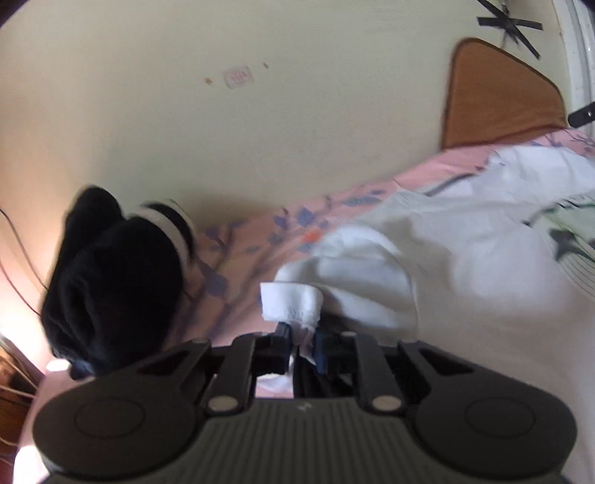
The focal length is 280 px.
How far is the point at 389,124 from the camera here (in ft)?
1.205

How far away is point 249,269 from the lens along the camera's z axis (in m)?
0.354

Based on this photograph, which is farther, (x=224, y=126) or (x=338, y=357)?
(x=224, y=126)

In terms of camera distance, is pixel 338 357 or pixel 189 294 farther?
pixel 189 294

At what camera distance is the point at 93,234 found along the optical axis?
0.793ft

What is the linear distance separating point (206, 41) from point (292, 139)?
0.187 meters

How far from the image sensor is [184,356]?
8.3cm

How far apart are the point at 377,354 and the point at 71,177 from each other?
1.569ft

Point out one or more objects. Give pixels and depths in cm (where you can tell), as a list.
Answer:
- pink floral bed sheet (260, 231): 41.7 cm
- white T-shirt (428, 261)

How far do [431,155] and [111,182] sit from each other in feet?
1.668

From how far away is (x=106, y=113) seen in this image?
0.280 m

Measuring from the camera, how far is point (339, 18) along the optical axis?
27.1 cm

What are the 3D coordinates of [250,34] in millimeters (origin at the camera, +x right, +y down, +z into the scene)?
(-69, -287, 270)

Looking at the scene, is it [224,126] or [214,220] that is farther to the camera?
[214,220]

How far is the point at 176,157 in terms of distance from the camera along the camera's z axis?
343mm

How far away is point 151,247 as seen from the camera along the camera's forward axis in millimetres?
258

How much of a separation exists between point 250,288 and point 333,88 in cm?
28.7

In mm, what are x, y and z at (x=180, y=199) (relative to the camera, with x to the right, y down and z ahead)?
(-182, -83, 378)
